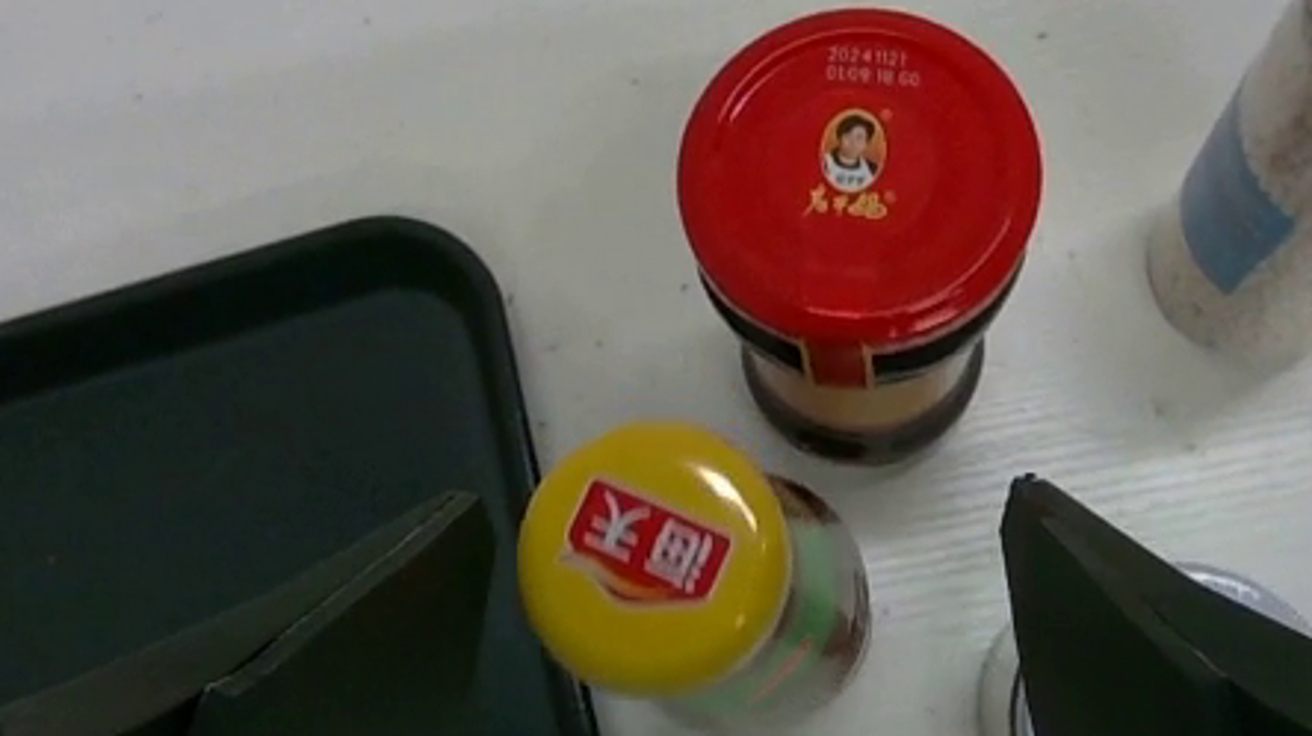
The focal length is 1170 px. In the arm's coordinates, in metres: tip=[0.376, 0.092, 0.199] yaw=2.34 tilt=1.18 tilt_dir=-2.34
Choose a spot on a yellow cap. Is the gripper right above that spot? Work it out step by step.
Yellow cap: pixel (654, 545)
Spot straight below the gripper: (743, 515)
Error right in the picture: about -0.009 m
Error up in the picture: about -0.005 m
Picture right, in the arm's axes = (cos(yaw), sin(yaw)) = (cos(2.34), sin(2.34)) = (-0.696, 0.718)
Picture up, in the arm's axes = (-sin(yaw), cos(yaw)) = (-0.718, -0.696)
Move = error right * picture right + error up * picture up = -0.009 * (-0.696, 0.718) + (-0.005) * (-0.718, -0.696) = (0.010, -0.003) m
Goal = tip + move = (0.376, 0.092) + (0.010, -0.003) = (0.386, 0.089) m
Distance to move = sqrt(0.010^2 + (-0.003)^2) = 0.010 m
Lined up (within 0.02 m)? 0.010 < 0.02, so yes
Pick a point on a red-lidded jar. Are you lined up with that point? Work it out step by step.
Red-lidded jar: pixel (858, 155)
Spot straight below the gripper: (743, 515)
Error right in the picture: about 0.015 m
Error up in the picture: about 0.073 m
Picture right, in the arm's axes = (cos(yaw), sin(yaw)) = (cos(2.34), sin(2.34)) = (-0.696, 0.718)
Picture up, in the arm's axes = (-sin(yaw), cos(yaw)) = (-0.718, -0.696)
Move = error right * picture right + error up * picture up = 0.015 * (-0.696, 0.718) + 0.073 * (-0.718, -0.696) = (-0.063, -0.040) m
Goal = tip + move = (0.376, 0.092) + (-0.063, -0.040) = (0.313, 0.052) m
Distance to move = sqrt((-0.063)^2 + (-0.040)^2) = 0.075 m
Lined up (within 0.02 m)? 0.075 >= 0.02, so no
